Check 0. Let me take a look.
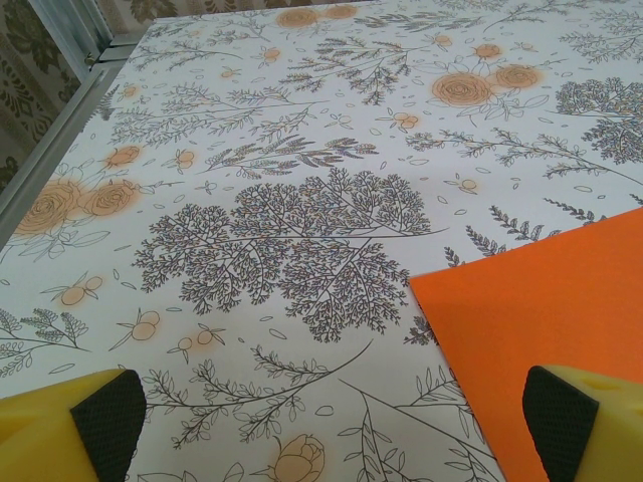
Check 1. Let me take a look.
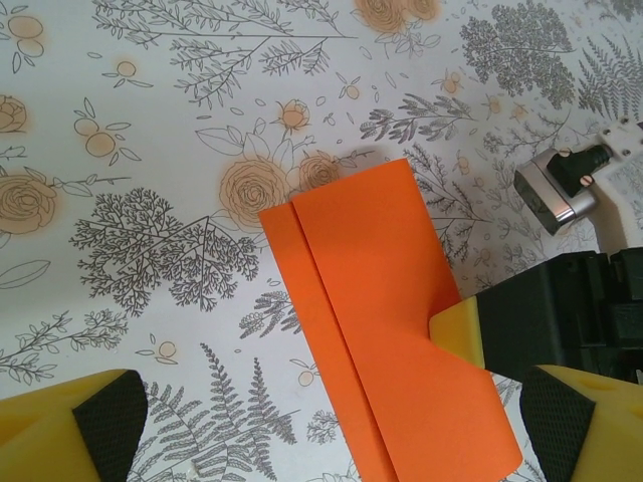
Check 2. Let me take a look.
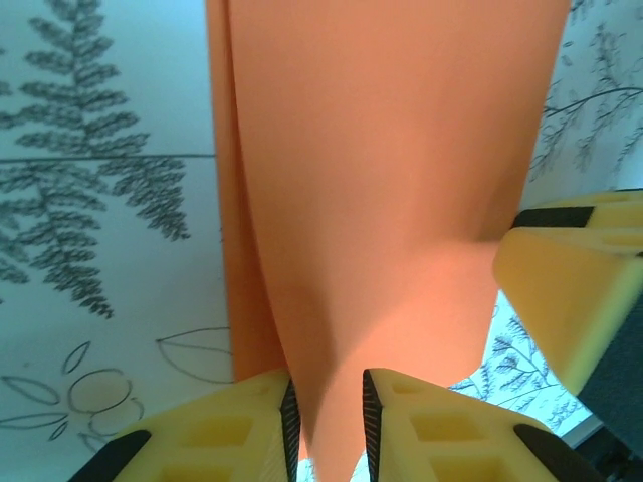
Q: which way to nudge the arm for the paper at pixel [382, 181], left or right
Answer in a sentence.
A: In the photo, the paper at pixel [382, 181] is found to the right of the gripper.
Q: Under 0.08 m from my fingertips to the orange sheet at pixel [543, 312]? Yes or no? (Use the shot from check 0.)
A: no
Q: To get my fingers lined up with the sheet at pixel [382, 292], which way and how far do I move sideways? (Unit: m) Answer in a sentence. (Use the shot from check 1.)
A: The arm's lateral step to align the jaws with the sheet at pixel [382, 292] is 0.030 m to the right.
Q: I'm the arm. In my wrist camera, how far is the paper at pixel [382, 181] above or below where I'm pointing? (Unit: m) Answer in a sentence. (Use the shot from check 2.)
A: Relative to where the jaws point in the wrist view, the paper at pixel [382, 181] is 0.044 m up.
